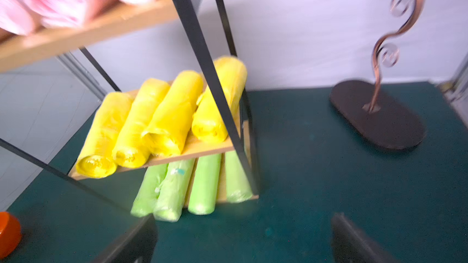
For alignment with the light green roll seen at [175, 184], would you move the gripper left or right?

left

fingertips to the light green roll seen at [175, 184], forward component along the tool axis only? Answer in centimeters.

22

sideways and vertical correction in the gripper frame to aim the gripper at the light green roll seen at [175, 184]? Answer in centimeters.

13 left, then 19 down

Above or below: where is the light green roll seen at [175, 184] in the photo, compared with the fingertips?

above

